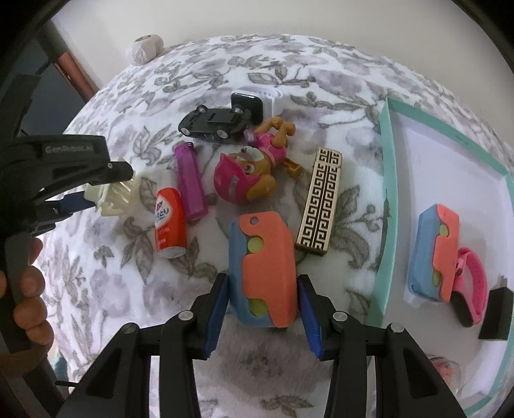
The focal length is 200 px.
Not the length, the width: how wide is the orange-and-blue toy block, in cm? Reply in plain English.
To fit around the orange-and-blue toy block, the fingers should spread 4.0 cm.
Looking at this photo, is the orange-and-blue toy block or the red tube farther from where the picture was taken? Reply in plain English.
Between the orange-and-blue toy block and the red tube, the more distant from the lens is the red tube.
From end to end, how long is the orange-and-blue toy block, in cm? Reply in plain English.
Measured end to end, the orange-and-blue toy block is approximately 6.8 cm.
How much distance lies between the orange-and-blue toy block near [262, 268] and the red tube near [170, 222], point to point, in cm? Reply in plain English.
Measured in 3D, the distance from the orange-and-blue toy block to the red tube is 7.4 cm.
